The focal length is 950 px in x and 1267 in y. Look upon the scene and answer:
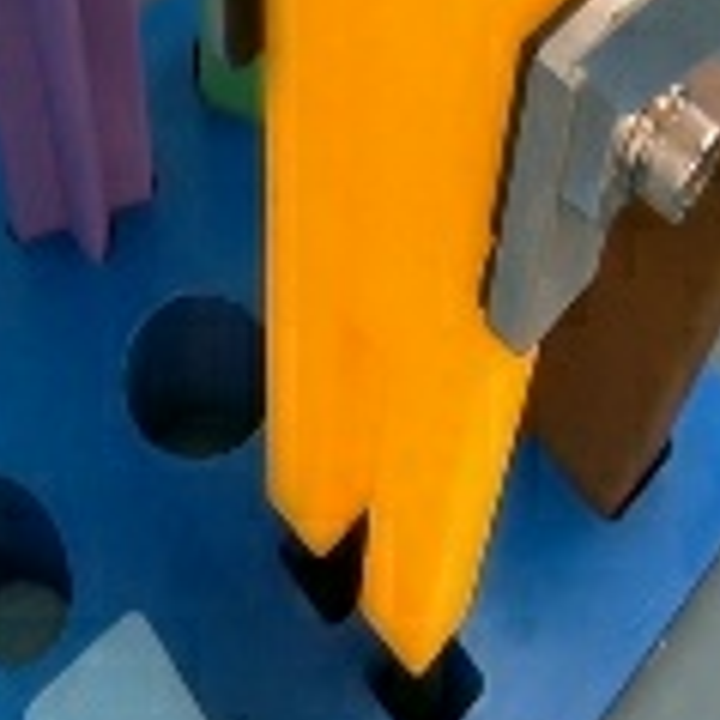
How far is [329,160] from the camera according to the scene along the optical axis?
15.6 centimetres

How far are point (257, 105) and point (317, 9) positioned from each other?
17.8cm

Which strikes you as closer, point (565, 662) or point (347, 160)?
point (347, 160)

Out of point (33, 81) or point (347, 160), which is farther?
point (33, 81)

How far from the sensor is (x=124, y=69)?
10.24 inches

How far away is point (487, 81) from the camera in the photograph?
0.12 m

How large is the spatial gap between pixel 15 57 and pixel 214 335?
0.09 meters

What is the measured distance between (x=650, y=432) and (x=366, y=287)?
0.10 meters

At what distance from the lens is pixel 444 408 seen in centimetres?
16.4

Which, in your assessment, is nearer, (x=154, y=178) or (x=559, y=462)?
(x=559, y=462)

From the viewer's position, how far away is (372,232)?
157 mm

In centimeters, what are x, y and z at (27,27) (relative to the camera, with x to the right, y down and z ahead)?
(-8.5, -6.4, 23.7)

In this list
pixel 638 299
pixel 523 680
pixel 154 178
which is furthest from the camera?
pixel 154 178

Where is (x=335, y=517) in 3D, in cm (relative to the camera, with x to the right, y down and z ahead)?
(-0.6, 2.7, 22.2)

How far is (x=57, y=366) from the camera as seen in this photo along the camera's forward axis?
0.870ft

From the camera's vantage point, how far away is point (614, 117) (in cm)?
9.9

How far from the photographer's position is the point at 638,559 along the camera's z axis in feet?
0.84

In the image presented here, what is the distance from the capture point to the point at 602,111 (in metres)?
0.10

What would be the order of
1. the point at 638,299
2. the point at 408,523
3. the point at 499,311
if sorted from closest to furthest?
the point at 499,311 < the point at 408,523 < the point at 638,299

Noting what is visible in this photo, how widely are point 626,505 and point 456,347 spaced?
0.12 meters

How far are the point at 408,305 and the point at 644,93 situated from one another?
0.07 metres

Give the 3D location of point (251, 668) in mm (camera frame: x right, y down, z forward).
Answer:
(-27, 57, 232)

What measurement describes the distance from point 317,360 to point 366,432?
2.3 centimetres
